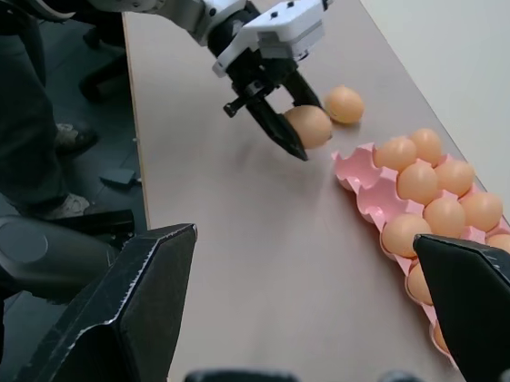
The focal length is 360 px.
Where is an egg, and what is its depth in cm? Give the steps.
Location: (398, 233)
Opposite edges: (392, 252), (416, 216)
Apparent span = sqrt((416 - 392)^2 + (252 - 216)^2) = 43 px
Physical span ≈ 4.0 cm
Depth = focal length * physical span / apparent span = 360 * 4.0 / 43 = 33.5 cm
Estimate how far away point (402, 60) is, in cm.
54.8
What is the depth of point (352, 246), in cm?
35.4
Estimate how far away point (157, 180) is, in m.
0.35
